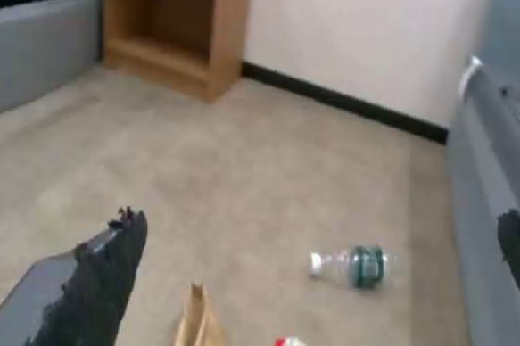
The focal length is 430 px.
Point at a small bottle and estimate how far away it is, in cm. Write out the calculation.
Pixel: (361, 266)
Edge pixels: (309, 267), (388, 267)
Size in the image = 388 - 309 = 79 px
Physical size: about 16.1 cm
Depth = focal length * physical size / size in the image = 430 * 16.1 / 79 = 87.6 cm
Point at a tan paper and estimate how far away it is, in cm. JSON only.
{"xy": [201, 341], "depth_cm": 64.2}
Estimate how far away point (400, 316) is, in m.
0.865
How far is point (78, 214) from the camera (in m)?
0.883
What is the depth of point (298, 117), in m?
1.537
